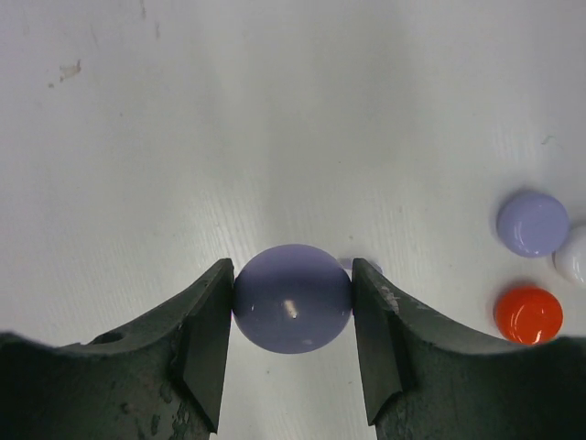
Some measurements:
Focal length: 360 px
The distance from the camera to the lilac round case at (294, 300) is 13.0 centimeters.
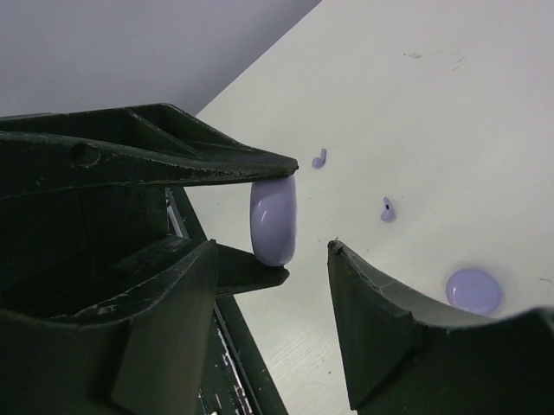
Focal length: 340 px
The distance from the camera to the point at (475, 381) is 4.7 centimeters.
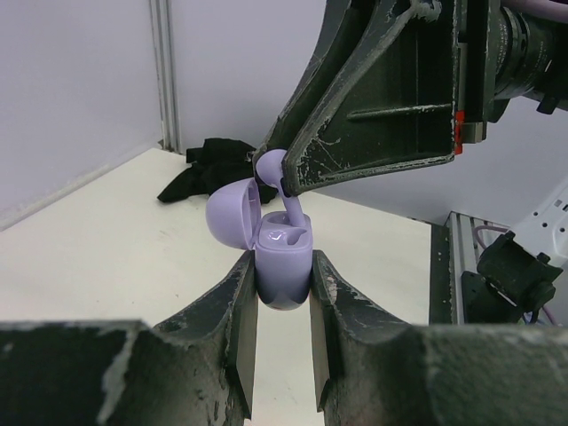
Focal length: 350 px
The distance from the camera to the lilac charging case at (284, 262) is 11.1 centimeters.
